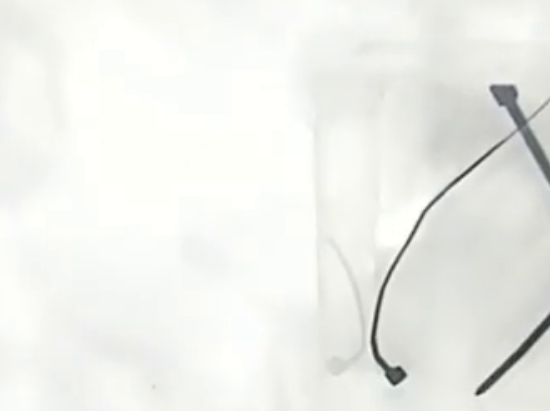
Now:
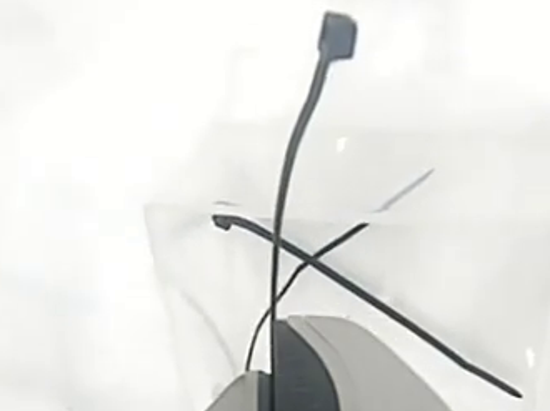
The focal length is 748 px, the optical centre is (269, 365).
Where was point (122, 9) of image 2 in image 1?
out of view
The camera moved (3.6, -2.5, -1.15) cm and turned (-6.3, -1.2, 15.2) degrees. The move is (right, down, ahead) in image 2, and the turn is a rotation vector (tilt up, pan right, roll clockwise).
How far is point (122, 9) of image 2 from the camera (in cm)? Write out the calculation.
Same point in image 1: out of view, so can't triangulate
Depth: about 16.9 cm
